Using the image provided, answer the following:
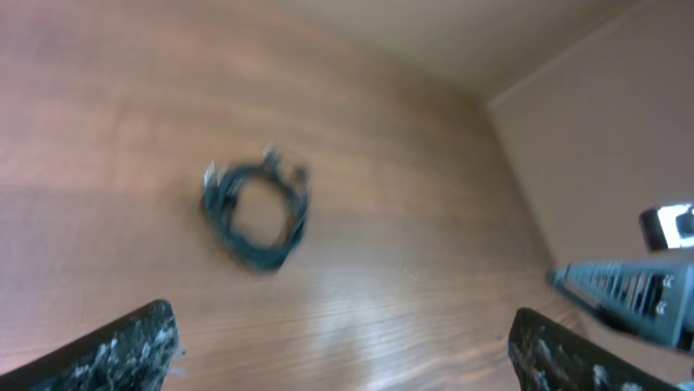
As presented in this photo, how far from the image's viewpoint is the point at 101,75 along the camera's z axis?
0.370 meters

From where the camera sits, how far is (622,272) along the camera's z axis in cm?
28.5

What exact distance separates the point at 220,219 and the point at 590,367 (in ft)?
1.185

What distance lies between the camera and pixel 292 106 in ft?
1.736

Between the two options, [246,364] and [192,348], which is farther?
[246,364]

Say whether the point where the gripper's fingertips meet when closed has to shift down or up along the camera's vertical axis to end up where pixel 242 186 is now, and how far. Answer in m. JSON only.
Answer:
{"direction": "up", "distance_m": 0.046}

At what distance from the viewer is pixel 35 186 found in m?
0.294

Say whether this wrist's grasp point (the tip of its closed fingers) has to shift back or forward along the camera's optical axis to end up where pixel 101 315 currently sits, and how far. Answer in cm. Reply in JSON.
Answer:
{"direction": "forward", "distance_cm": 19.0}

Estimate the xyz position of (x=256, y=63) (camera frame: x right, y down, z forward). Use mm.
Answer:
(-136, -197, 521)

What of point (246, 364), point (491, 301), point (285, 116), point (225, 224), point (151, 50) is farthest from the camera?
point (491, 301)

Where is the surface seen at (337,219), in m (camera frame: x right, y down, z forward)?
(-0.015, 0.033, 0.489)

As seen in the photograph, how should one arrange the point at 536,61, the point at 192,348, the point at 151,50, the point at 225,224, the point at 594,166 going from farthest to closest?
the point at 536,61, the point at 594,166, the point at 151,50, the point at 225,224, the point at 192,348

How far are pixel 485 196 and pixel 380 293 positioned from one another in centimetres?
43.7

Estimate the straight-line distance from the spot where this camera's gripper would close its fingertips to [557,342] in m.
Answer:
0.050

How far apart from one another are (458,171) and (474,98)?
1.193 feet

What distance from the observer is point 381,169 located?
0.599 m

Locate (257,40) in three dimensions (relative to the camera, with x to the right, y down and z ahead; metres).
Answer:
(-0.141, -0.242, 0.545)

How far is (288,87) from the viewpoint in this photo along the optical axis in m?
0.543

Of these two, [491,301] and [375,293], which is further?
[491,301]

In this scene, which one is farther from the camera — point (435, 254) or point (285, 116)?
point (435, 254)

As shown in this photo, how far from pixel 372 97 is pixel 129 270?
51.1cm

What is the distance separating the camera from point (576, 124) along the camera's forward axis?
901 mm

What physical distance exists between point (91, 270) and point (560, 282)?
45.5 centimetres

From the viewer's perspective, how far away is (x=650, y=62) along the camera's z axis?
795mm

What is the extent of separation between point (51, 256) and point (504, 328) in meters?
0.649

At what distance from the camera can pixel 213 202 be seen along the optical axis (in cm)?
37.4

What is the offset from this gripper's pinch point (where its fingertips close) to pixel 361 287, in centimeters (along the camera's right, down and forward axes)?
(1.8, 8.6, 36.9)
